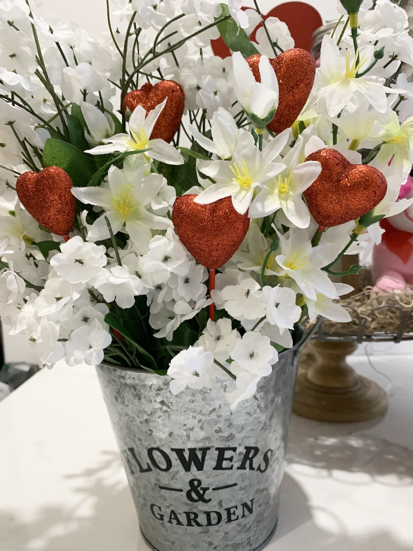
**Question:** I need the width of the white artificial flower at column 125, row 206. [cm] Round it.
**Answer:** 7 cm wide.

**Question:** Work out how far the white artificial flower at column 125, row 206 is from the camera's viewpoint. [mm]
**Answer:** The camera is 457 mm from the white artificial flower at column 125, row 206.

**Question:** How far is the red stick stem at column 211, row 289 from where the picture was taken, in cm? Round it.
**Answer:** The red stick stem at column 211, row 289 sits about 47 cm away.

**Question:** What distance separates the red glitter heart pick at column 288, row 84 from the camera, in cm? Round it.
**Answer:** Looks like 43 cm.

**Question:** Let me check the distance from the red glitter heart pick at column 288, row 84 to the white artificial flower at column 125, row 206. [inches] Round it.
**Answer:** Estimated: 5 in.

